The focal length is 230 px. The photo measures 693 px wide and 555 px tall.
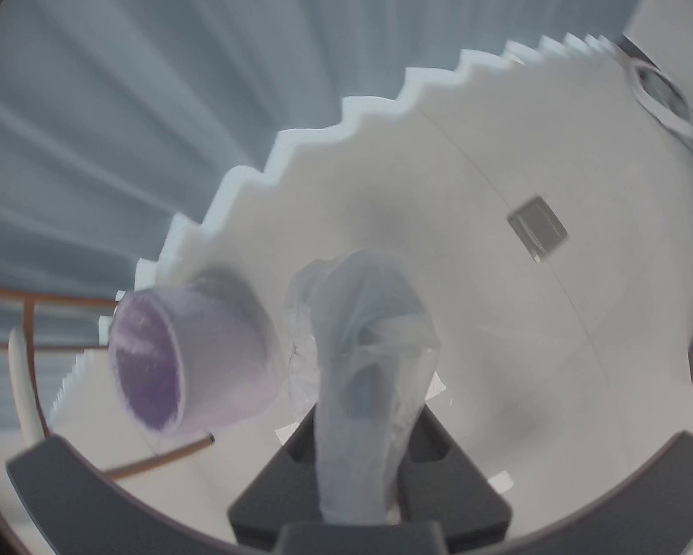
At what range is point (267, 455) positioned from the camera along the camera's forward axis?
0.46 meters

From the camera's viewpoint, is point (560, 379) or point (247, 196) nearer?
point (560, 379)

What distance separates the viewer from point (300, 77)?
1.140 feet

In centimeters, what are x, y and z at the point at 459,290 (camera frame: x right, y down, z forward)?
(21.9, 2.7, 40.6)

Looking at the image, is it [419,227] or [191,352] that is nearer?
[191,352]

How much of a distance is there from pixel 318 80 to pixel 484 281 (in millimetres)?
520

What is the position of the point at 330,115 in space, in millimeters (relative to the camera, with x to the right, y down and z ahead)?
(-46, -379, 459)

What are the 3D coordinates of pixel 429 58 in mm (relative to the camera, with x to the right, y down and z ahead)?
(198, -559, 398)

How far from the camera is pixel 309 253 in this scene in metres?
0.50

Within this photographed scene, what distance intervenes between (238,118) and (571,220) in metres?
0.76

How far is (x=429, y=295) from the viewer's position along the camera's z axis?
0.42 meters

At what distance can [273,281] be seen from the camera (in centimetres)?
51.0

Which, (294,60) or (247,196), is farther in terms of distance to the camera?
(247,196)

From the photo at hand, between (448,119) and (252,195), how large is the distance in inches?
21.44

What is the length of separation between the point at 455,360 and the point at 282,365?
35.8cm

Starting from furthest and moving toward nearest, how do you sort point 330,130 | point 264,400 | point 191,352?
point 330,130 → point 264,400 → point 191,352

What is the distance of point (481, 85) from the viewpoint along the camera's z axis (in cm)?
43.2

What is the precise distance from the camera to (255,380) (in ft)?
1.29

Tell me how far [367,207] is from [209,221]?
44.0 centimetres

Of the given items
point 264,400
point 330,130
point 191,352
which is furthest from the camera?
point 330,130

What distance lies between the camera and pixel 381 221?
0.47m

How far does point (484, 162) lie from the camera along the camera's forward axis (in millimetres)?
425

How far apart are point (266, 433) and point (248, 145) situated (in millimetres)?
655
